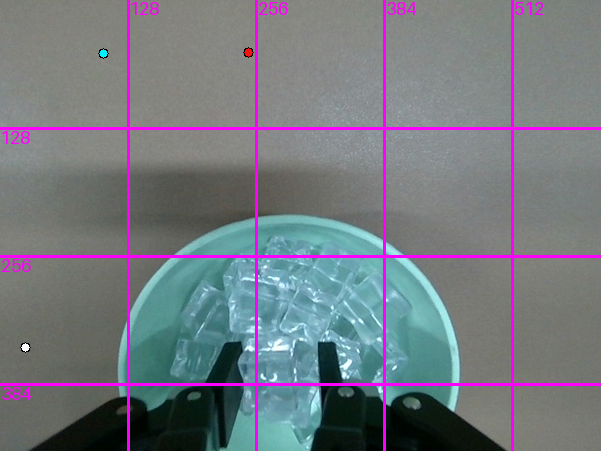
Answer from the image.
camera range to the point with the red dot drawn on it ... 17.9 centimeters.
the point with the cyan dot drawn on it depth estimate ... 17.9 centimeters.
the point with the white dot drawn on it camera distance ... 20.4 centimeters.
